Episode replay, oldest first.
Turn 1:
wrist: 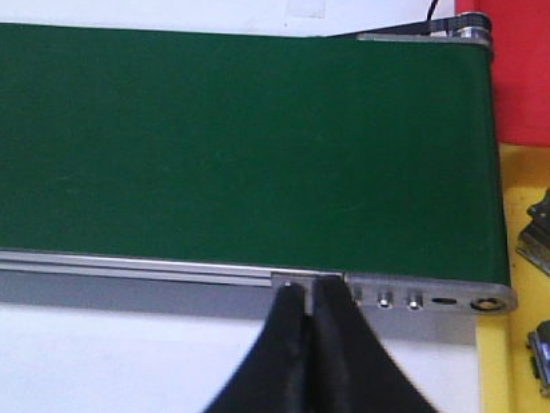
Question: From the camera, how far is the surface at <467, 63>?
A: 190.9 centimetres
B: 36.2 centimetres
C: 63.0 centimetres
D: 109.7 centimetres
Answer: B

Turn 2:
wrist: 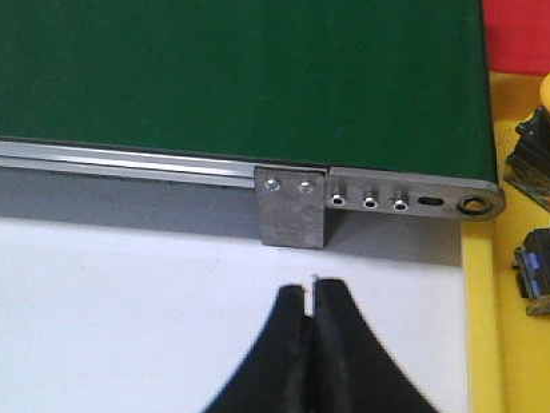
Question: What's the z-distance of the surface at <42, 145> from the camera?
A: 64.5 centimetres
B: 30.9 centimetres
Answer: B

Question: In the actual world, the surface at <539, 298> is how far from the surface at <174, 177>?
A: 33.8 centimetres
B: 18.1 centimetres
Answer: B

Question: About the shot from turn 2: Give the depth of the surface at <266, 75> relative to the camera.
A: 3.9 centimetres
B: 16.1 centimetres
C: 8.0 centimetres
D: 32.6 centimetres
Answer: D

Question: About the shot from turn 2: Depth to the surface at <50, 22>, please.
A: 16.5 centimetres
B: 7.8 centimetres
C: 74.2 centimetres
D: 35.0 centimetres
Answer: D

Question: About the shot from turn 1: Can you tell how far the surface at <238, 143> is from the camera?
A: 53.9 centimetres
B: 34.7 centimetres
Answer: B

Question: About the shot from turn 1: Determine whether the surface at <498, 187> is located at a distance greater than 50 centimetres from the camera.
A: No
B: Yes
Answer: A

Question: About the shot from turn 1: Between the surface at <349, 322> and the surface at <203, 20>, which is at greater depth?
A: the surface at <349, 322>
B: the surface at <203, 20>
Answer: B

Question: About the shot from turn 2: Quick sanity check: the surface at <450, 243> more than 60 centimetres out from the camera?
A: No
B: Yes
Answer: A

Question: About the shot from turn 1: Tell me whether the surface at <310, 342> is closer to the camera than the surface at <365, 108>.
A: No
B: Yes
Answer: B

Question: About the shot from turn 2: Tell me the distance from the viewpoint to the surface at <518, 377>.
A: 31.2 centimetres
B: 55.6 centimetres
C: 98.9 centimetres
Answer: A

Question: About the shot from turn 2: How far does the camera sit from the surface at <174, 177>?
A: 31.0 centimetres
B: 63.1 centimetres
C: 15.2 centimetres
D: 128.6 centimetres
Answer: A

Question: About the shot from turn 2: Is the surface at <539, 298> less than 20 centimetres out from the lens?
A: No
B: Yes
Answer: A

